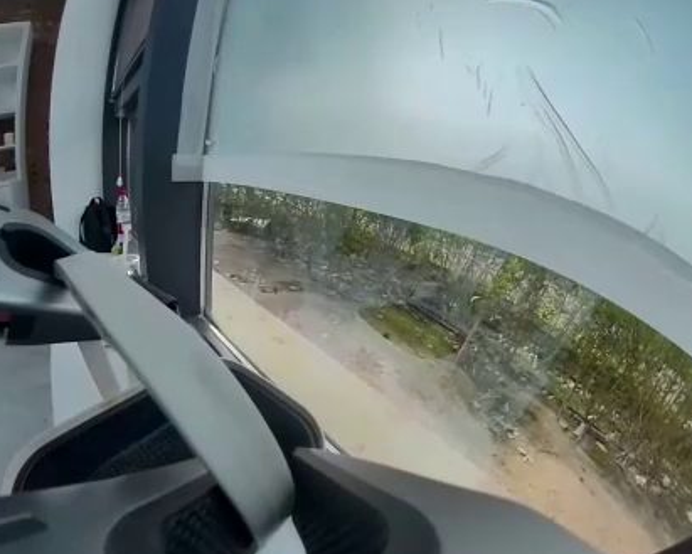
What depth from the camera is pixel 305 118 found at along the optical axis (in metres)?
0.276

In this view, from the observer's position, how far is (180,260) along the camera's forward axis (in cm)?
45.7

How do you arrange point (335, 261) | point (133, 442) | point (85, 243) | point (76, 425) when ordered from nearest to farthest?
point (76, 425)
point (133, 442)
point (335, 261)
point (85, 243)

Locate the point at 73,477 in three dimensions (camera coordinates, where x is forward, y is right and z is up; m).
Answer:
(0.091, -0.226, -0.164)

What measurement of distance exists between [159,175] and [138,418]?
1.338ft

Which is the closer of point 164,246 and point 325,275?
point 325,275

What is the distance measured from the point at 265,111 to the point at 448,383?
1.329 ft

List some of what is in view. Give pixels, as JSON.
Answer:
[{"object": "handle", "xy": [177, 378]}]

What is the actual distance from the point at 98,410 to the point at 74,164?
130.6 cm

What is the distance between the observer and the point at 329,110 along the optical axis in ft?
0.839

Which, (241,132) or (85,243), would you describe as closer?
(241,132)

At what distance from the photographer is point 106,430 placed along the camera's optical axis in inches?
5.06

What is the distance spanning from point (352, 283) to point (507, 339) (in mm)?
178

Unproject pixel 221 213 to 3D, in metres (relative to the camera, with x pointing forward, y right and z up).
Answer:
(0.449, -0.231, 0.130)

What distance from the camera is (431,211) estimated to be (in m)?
0.213

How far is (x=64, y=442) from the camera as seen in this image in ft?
0.304

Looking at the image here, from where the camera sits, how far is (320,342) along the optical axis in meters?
0.367

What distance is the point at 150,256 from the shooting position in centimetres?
40.4
